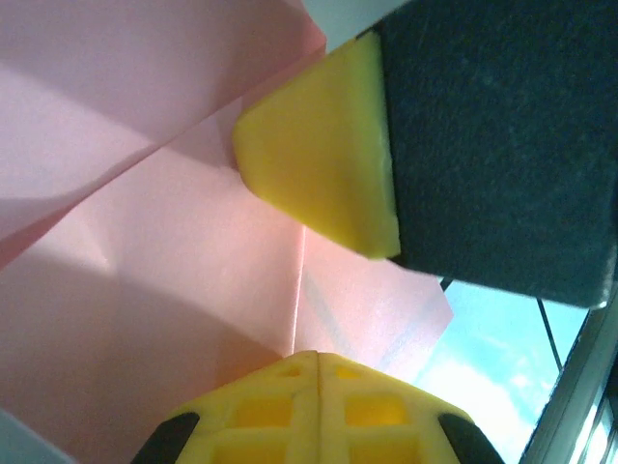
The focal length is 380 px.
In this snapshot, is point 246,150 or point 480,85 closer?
point 480,85

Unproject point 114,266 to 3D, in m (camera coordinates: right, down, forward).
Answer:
(-0.035, 0.006, 0.069)

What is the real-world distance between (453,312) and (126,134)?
0.377 ft

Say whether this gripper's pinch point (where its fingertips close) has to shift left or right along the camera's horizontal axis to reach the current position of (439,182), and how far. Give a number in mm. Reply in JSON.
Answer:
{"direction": "right", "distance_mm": 17}

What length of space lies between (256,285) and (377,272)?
3.9cm

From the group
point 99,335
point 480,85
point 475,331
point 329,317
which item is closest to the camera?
point 480,85

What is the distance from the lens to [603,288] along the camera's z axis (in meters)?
0.056

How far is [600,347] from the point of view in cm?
21.9

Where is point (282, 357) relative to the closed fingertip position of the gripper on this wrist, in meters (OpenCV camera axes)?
(-0.007, -0.005, -0.003)

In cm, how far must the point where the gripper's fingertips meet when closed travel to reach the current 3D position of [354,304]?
2.2

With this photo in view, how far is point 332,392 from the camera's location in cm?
7.1

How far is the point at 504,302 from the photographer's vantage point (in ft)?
0.508

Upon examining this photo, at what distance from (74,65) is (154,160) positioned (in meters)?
0.020

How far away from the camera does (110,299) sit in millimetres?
69

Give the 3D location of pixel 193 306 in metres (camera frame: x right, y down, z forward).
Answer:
(-0.023, 0.015, 0.078)

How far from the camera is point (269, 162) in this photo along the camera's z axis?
0.236 ft

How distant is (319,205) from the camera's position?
0.215 feet

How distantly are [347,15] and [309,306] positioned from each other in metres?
0.078

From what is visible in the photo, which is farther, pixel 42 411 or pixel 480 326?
pixel 480 326

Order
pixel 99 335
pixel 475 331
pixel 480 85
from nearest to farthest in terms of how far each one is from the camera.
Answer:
pixel 480 85, pixel 99 335, pixel 475 331

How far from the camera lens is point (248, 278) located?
0.281 feet

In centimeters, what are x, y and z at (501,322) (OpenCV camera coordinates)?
(7.9, 3.6, 15.4)

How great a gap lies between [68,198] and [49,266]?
0.012 metres

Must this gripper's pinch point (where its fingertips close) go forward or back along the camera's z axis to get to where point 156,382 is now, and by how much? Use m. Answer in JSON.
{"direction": "back", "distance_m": 0.019}

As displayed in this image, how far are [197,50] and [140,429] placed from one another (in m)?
0.076

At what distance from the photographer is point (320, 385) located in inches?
2.92

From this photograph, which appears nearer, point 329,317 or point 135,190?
point 135,190
